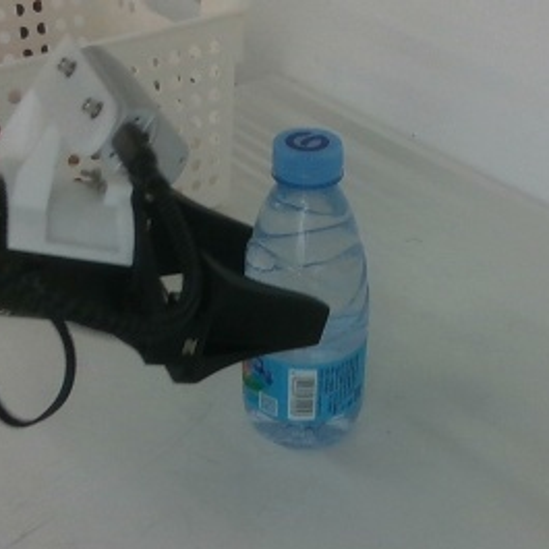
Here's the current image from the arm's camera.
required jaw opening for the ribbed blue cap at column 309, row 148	3.0 cm
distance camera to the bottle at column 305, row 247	42.4 cm
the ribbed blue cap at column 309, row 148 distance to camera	40.7 cm
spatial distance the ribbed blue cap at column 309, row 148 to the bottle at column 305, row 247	4.4 cm
